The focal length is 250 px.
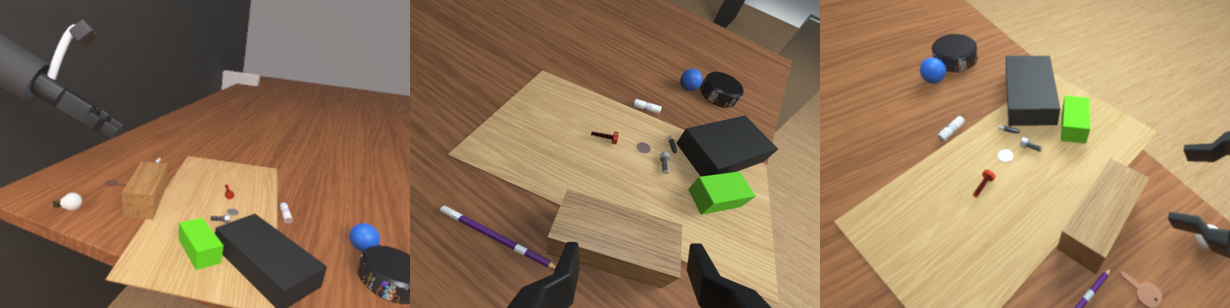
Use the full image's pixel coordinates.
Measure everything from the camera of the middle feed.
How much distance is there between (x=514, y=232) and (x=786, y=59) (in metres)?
0.899

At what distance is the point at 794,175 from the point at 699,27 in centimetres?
129.1

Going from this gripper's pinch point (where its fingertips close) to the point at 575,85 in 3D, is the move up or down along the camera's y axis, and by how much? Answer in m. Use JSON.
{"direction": "up", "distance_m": 0.188}

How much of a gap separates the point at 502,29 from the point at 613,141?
367 millimetres

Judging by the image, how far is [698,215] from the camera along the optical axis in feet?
1.109

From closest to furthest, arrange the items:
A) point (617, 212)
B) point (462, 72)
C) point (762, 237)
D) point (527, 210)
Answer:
1. point (617, 212)
2. point (527, 210)
3. point (762, 237)
4. point (462, 72)

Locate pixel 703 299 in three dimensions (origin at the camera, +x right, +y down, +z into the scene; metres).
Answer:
(0.045, 0.074, 0.126)

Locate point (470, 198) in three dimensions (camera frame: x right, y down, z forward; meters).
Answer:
(-0.167, 0.052, 0.285)

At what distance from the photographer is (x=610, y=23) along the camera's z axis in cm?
65.1

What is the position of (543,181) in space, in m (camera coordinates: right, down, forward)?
(-0.092, 0.036, 0.317)

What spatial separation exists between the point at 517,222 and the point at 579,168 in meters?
0.104

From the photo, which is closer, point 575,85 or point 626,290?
point 626,290

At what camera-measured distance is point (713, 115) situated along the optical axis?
496mm

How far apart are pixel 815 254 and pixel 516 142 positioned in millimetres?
1530

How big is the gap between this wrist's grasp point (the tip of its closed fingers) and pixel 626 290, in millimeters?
141

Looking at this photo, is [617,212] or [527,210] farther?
[527,210]

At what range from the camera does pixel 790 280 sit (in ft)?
3.647

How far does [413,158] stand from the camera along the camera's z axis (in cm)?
30.0

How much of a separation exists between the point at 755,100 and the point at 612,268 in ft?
1.685

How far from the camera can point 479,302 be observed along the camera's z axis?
0.228 meters

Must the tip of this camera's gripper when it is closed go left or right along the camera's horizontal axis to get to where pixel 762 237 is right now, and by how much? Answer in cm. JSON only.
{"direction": "right", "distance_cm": 19.2}

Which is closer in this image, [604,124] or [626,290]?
[626,290]

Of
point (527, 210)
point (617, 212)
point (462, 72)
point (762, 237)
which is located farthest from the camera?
point (462, 72)

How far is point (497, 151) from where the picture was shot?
1.083 feet

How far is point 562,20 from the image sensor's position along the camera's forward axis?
1.970 ft

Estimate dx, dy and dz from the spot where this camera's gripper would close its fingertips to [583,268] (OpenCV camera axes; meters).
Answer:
(-0.045, 0.061, 0.117)

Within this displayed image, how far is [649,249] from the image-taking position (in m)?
0.241
